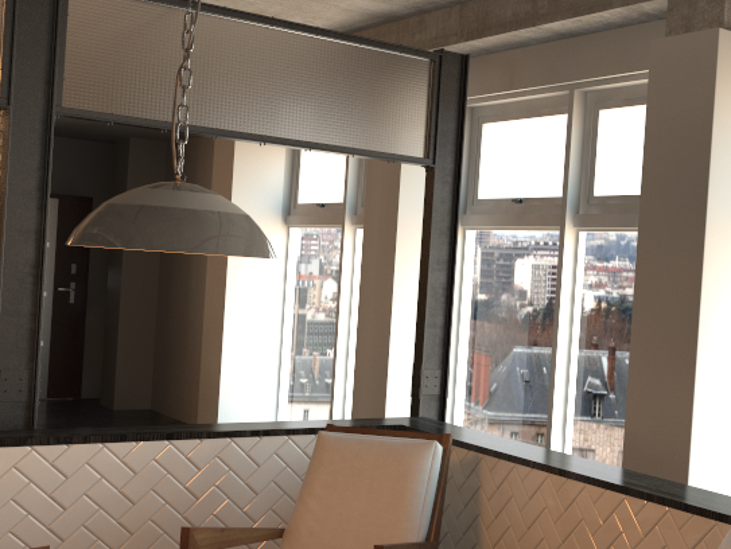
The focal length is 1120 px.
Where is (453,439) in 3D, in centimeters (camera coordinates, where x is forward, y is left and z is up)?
(501, -38, -72)

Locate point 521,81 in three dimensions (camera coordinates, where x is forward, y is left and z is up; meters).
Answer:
(6.56, -0.88, 1.12)

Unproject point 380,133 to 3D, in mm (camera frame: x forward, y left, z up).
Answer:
(6194, -92, 737)

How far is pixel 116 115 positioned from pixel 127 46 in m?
0.32

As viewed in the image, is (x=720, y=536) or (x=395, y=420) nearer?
(x=720, y=536)

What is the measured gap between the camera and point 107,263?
1313 centimetres

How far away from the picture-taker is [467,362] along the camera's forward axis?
7260 millimetres

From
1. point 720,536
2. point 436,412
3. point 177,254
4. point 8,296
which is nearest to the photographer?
point 720,536

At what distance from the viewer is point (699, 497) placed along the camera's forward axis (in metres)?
3.72

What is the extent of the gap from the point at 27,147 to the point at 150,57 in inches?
25.9

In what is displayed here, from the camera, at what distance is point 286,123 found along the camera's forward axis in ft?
19.6

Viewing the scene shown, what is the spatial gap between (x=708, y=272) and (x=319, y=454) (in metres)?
1.73

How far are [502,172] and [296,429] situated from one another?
8.21 feet

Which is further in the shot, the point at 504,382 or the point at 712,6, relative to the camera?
the point at 504,382

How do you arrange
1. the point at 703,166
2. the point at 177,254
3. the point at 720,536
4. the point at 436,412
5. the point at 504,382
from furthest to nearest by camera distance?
the point at 177,254, the point at 504,382, the point at 436,412, the point at 703,166, the point at 720,536

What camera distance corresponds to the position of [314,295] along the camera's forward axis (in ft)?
30.8

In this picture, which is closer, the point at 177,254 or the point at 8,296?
the point at 8,296

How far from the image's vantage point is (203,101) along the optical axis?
5.81 meters

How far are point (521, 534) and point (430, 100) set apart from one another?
8.85ft

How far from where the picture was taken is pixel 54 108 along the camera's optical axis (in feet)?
18.1

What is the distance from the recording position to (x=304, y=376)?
31.1 ft

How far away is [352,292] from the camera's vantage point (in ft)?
28.8

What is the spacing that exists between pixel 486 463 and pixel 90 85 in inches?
96.2
